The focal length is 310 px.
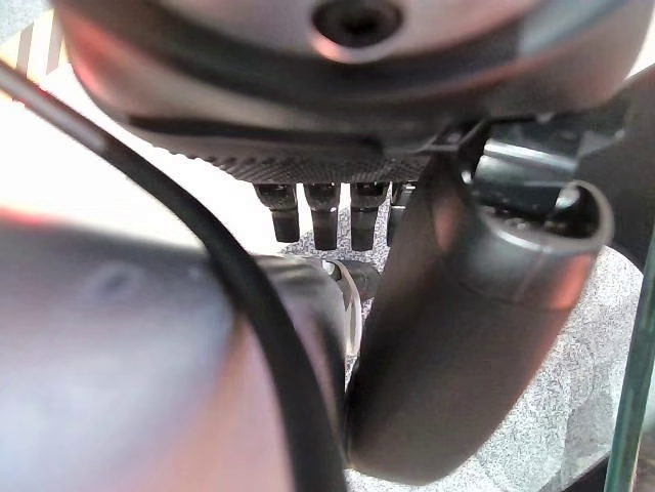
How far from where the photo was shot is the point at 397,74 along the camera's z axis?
0.168 ft

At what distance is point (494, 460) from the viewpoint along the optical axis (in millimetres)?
581

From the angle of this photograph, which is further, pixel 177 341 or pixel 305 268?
pixel 305 268

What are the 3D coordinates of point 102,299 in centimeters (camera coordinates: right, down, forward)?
(-5.2, 0.9, 6.7)

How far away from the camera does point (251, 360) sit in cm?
6.6

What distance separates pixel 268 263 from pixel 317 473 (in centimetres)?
6.0

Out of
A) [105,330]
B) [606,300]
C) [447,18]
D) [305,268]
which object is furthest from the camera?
[606,300]

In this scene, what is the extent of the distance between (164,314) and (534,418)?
28.45 inches

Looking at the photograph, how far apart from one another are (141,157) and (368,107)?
0.064 m

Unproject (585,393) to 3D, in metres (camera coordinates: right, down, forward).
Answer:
(0.469, 0.262, 0.596)

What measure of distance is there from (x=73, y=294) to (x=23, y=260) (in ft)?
0.056

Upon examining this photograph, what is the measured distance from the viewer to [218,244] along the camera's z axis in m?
0.079

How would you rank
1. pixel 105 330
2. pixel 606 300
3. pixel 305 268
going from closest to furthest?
1. pixel 105 330
2. pixel 305 268
3. pixel 606 300

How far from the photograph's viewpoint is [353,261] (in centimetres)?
54.0

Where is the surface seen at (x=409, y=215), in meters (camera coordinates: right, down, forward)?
(0.016, -0.010, 0.073)

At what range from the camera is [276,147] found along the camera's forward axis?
6.4cm

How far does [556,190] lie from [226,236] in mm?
74

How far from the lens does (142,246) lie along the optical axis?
0.072m

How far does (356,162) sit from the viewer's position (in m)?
0.074

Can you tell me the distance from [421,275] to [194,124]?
2.09 inches

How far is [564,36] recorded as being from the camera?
42 mm

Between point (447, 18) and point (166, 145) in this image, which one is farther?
point (166, 145)

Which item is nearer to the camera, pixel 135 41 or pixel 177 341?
pixel 135 41
